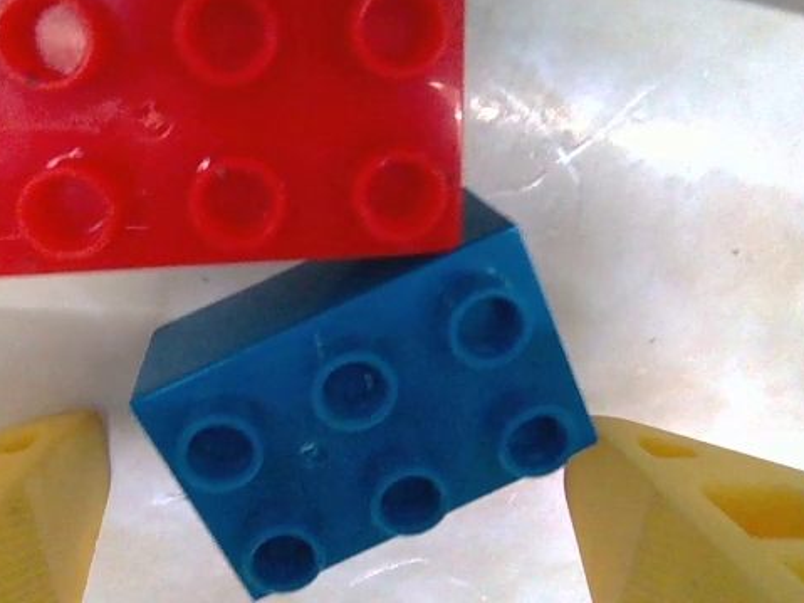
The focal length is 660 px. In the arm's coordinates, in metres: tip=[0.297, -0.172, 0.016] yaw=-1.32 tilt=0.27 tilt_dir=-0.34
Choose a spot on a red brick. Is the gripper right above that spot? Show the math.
Red brick: pixel (143, 108)
Where the gripper would land: (338, 446)
Error right in the image: about -0.022 m
Error up in the image: about 0.049 m
Image right, in the arm's axes = (cos(yaw), sin(yaw)) = (cos(-1.32), sin(-1.32)) = (0.248, -0.969)
Image up, in the arm's axes = (-sin(yaw), cos(yaw)) = (0.969, 0.248)
Move = error right * image right + error up * image up = -0.022 * (0.248, -0.969) + 0.049 * (0.969, 0.248) = (0.042, 0.033) m
New position = tip + move = (0.297, -0.172) + (0.042, 0.033) = (0.339, -0.139) m
Length of the move = sqrt(0.042^2 + 0.033^2) = 0.053 m
Lined up (within 0.02 m)? 0.053 >= 0.02, so no
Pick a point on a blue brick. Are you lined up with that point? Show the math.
Blue brick: pixel (361, 435)
Where the gripper would land: (338, 446)
Error right in the image: about 0.001 m
Error up in the image: about 0.010 m
Image right, in the arm's axes = (cos(yaw), sin(yaw)) = (cos(-1.32), sin(-1.32)) = (0.248, -0.969)
Image up, in the arm's axes = (-sin(yaw), cos(yaw)) = (0.969, 0.248)
Move = error right * image right + error up * image up = 0.001 * (0.248, -0.969) + 0.010 * (0.969, 0.248) = (0.010, 0.002) m
New position = tip + move = (0.297, -0.172) + (0.010, 0.002) = (0.307, -0.170) m
Length of the move = sqrt(0.010^2 + 0.002^2) = 0.010 m
Lined up (within 0.02 m)? 0.010 < 0.02, so yes
